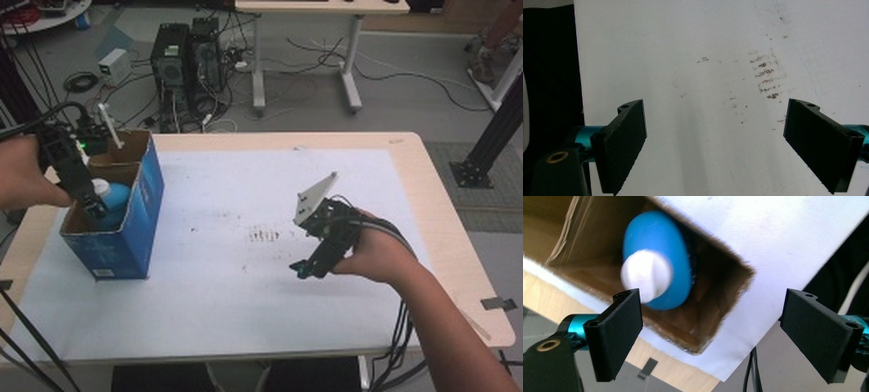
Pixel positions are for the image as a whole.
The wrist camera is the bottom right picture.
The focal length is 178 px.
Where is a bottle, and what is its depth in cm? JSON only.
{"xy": [659, 245], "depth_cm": 13.0}
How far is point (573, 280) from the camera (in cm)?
15.1
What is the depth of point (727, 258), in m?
0.30
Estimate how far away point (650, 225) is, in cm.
13.6
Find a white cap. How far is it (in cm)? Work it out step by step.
Location: (645, 276)
Edge pixels: (629, 257), (663, 291)
Apparent size = sqrt((663 - 629)^2 + (291 - 257)^2) = 48 px
True size ≈ 3.0 cm
Depth = focal length * true size / apparent size = 178 * 3.0 / 48 = 11.1 cm
